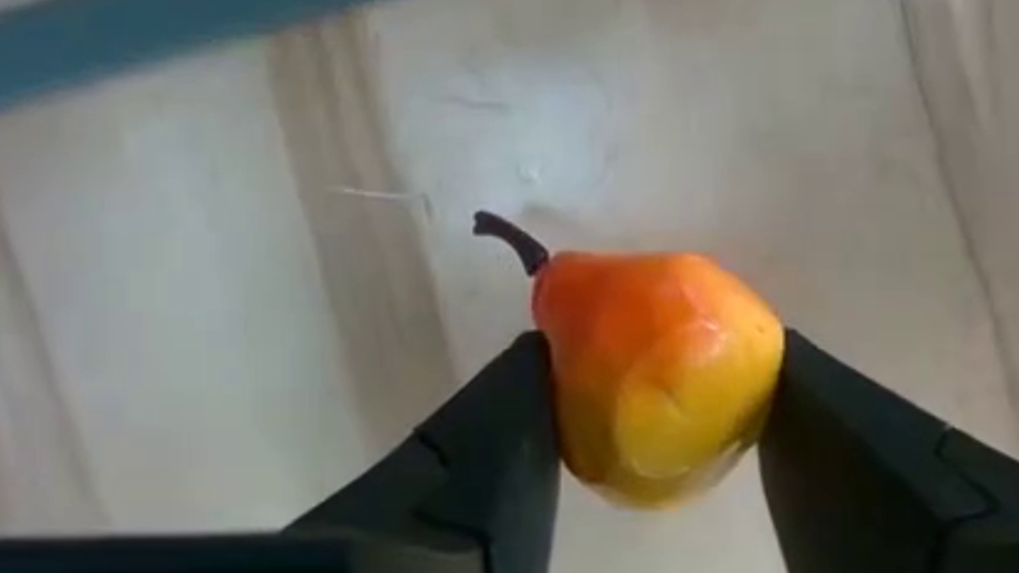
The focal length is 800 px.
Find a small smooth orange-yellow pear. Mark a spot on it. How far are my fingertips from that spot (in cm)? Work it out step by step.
Where the fingertips would meet: at (675, 375), depth ≈ 10.9 cm
Small smooth orange-yellow pear: at (655, 370), depth ≈ 9.1 cm
Forward = object depth − fingertip depth = 9.1 − 10.9 = -1.8 cm
Right of the fingertips ≈ -0.4 cm
Down from the fingertips ≈ -0.4 cm
Total distance = √(forward² + right² + down²) = √((-1.8)² + (-0.4)² + (-0.4)²) = 1.9 cm
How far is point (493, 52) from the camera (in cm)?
12.7
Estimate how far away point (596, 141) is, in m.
0.127
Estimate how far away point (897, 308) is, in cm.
12.3
